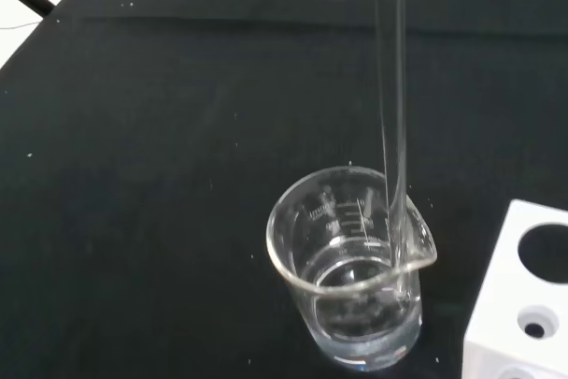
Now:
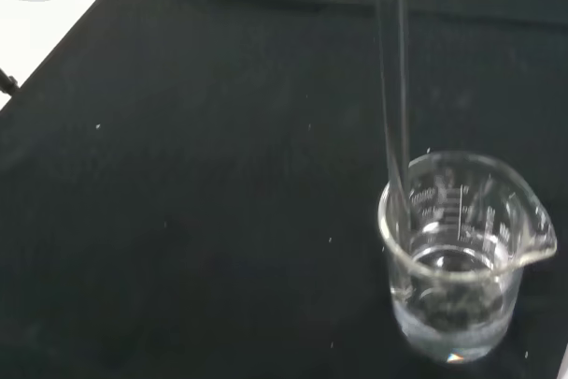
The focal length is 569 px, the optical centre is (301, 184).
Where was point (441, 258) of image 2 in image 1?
[352, 270]
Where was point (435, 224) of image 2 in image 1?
[341, 237]
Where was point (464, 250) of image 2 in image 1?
[375, 259]
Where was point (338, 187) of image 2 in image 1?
[263, 204]
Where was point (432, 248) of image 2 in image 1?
[344, 260]
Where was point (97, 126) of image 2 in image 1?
[31, 156]
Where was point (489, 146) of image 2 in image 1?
[407, 155]
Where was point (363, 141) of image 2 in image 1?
[288, 157]
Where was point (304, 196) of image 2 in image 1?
[229, 215]
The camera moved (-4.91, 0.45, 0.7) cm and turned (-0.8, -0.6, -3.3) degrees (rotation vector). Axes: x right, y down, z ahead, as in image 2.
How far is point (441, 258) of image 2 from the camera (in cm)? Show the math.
In image 1: (352, 270)
Lens distortion: small
With the camera's turn undone = (352, 270) rotated by (0.8, 0.6, 3.3) degrees = (353, 265)
Parallax in x = 353 - 441 = -88 px
Pixels from centre = 353 - 301 = 52 px
Depth = (focal length · move right - pixels from centre · move ahead) / parallax = (569 · (-4.91) - 52 · 0.7) / (-88) = (-2793.79 - 36.4) / (-88) = -2830.19 / (-88) = 32.2 cm
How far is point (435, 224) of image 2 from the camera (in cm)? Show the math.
In image 1: (341, 237)
Lens distortion: small
With the camera's turn undone = (341, 237) rotated by (0.8, 0.6, 3.3) degrees = (344, 231)
Parallax in x = 344 - 435 = -91 px
Pixels from centre = 344 - 301 = 43 px
Depth = (focal length · move right - pixels from centre · move ahead) / parallax = (569 · (-4.91) - 43 · 0.7) / (-91) = (-2793.79 - 30.1) / (-91) = -2823.89 / (-91) = 31.0 cm
